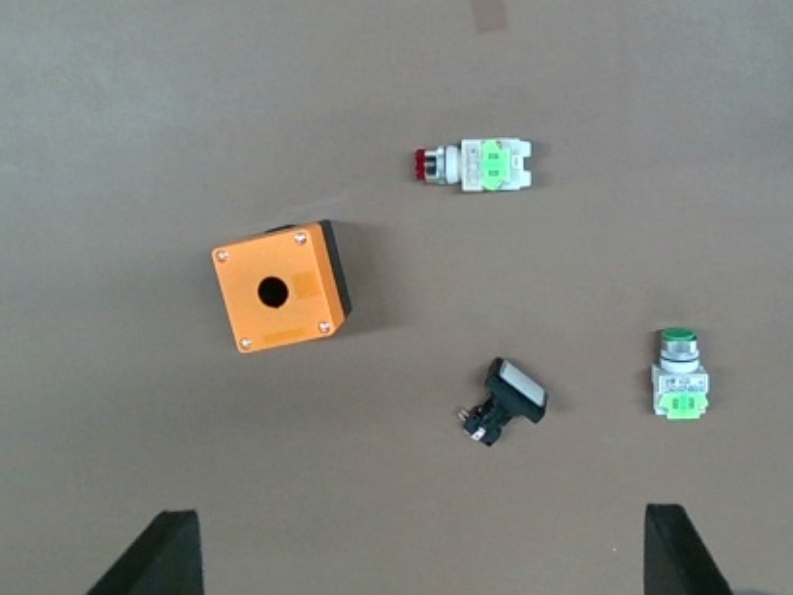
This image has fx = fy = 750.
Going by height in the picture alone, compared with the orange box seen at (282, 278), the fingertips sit lower.
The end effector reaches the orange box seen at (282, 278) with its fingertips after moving 0.12 m left, 0.00 m up and 0.35 m forward.
